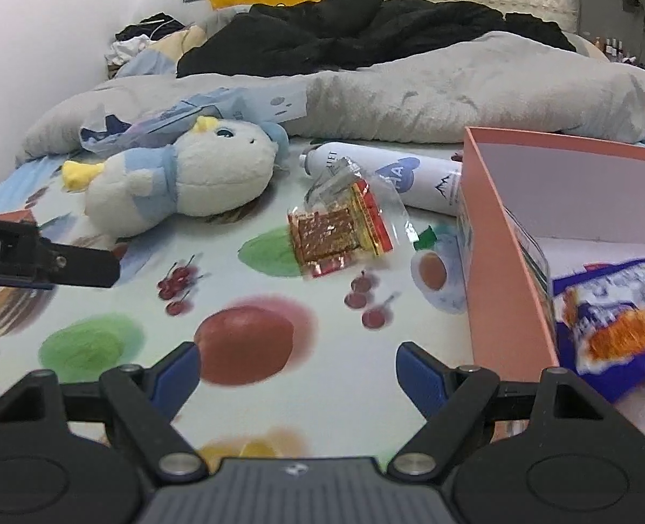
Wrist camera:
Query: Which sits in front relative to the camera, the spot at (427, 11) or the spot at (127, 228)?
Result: The spot at (127, 228).
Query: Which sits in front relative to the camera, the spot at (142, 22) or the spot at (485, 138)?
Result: The spot at (485, 138).
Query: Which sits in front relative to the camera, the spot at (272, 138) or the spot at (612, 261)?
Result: The spot at (612, 261).
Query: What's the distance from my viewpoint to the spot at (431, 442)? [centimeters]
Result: Approximately 6.4 centimeters.
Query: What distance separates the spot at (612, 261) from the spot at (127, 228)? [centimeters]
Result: Approximately 52.9 centimeters.
